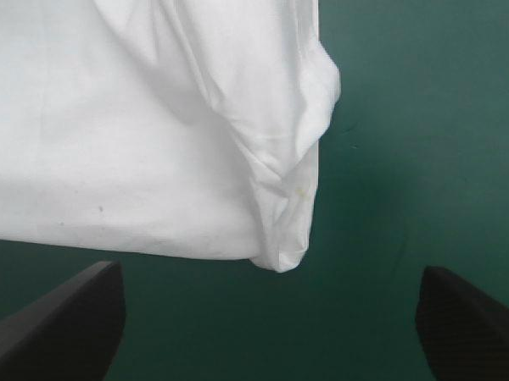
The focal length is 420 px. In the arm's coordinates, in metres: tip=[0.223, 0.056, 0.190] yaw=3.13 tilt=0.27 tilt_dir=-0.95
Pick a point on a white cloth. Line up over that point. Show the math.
White cloth: pixel (161, 123)
Where the gripper would land: (300, 218)
Error right in the picture ≈ -0.078 m
Error up in the picture ≈ 0.048 m
Picture right, in the arm's axes = (cos(yaw), sin(yaw)) = (cos(3.13), sin(3.13)) = (-1.000, 0.012)
Picture up, in the arm's axes = (-sin(yaw), cos(yaw)) = (-0.012, -1.000)
Move = error right · picture right + error up · picture up = -0.078 · (-1.000, 0.012) + 0.048 · (-0.012, -1.000) = (0.077, -0.049) m
Target = tip + move = (0.223, 0.056) + (0.077, -0.049) = (0.300, 0.007) m
Distance to move = √(0.077² + (-0.049)²) = 0.091 m
Lined up already (within 0.02 m)? 0.091 ≥ 0.02, so no
